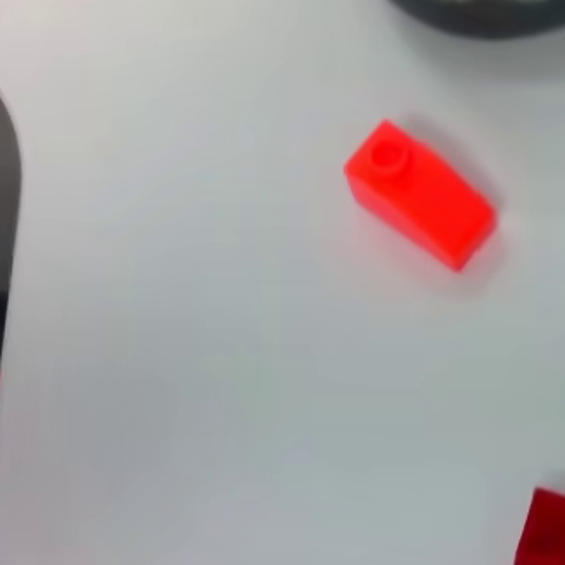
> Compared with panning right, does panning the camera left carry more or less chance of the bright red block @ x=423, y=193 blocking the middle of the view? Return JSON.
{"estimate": "less"}
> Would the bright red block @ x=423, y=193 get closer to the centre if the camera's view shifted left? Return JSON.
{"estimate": "no"}
